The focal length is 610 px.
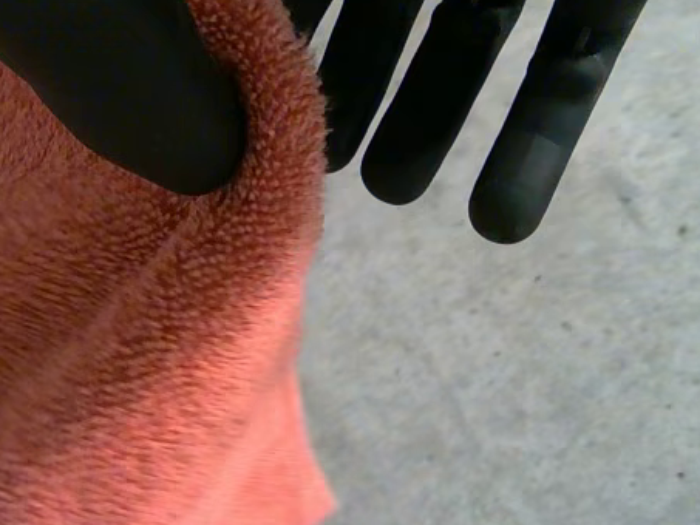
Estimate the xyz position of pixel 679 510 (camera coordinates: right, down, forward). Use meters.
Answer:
(0.324, 0.244, 0.631)

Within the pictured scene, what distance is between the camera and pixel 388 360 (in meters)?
0.683

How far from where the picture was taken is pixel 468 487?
668 mm

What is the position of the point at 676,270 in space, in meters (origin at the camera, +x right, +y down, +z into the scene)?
(0.331, 0.008, 0.634)

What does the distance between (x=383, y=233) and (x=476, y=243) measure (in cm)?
10.1

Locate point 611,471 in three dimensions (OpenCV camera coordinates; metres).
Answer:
(0.264, 0.211, 0.643)

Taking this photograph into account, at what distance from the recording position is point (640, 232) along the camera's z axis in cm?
64.1

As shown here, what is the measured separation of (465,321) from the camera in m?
0.669

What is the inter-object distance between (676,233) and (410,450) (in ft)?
1.172

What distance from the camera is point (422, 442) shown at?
0.676m

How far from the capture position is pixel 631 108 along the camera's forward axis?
25.36 inches

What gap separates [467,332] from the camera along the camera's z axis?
0.669 meters

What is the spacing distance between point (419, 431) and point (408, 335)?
103 mm

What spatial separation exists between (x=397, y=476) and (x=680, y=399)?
299 millimetres

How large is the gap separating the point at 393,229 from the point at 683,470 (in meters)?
0.376

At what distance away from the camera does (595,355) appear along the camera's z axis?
2.122ft

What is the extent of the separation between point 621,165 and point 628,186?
0.022m

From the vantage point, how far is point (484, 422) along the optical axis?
66.6 cm
